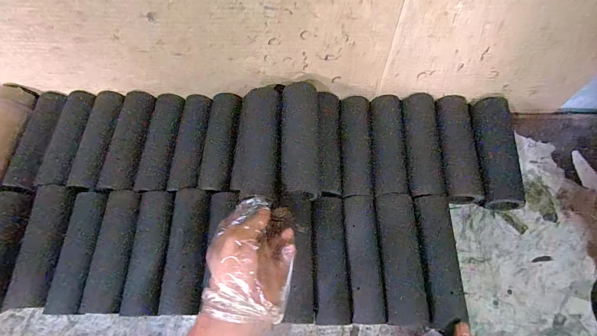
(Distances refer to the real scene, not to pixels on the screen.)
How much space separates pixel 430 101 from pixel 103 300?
0.584 m

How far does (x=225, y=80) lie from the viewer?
53.4cm

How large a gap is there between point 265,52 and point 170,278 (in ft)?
1.160

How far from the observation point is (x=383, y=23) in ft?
1.404

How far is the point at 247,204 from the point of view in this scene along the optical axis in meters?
0.409

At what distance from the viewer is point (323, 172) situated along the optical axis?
0.501m

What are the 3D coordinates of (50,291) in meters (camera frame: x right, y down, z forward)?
(-0.347, 0.173, 0.456)

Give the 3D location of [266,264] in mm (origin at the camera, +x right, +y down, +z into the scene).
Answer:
(-38, 114, 384)

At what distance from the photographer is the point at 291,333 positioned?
46.2 cm

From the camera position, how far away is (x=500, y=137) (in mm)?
515

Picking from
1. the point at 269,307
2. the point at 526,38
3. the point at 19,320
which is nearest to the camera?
the point at 269,307

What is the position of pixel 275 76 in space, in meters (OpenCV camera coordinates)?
(-0.037, -0.149, 0.528)

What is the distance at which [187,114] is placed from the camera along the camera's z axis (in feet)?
1.873

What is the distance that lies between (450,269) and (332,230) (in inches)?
6.69

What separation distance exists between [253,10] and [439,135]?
34.3cm

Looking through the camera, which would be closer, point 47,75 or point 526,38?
point 526,38

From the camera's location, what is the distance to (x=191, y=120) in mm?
566

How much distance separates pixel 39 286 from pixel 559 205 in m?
0.789

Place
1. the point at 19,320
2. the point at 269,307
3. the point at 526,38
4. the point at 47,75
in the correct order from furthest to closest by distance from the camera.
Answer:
the point at 47,75
the point at 19,320
the point at 526,38
the point at 269,307

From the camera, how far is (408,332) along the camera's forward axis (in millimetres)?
451

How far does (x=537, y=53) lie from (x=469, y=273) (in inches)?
12.96

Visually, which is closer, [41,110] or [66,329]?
[66,329]

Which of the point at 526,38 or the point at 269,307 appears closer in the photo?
the point at 269,307
